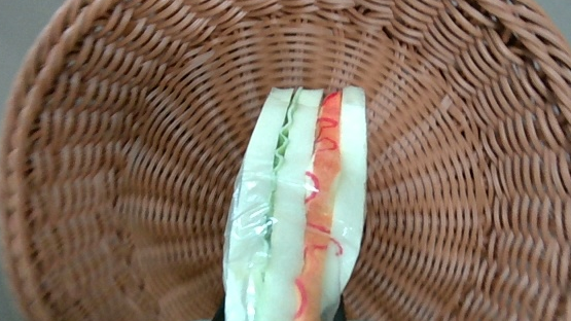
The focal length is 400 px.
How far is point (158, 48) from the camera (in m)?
0.20
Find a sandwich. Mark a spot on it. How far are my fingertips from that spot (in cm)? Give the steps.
Where the fingertips would meet: pixel (287, 303), depth ≈ 16.3 cm
Sandwich: pixel (297, 221), depth ≈ 14.8 cm
Forward = object depth − fingertip depth = 14.8 − 16.3 = -1.5 cm
Right of the fingertips ≈ 0.5 cm
Down from the fingertips ≈ -3.5 cm
Straight-line distance = √(forward² + right² + down²) = √((-1.5)² + 0.5² + (-3.5)²) = 3.8 cm
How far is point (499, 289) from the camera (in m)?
0.22
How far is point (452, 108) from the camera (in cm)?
22.0
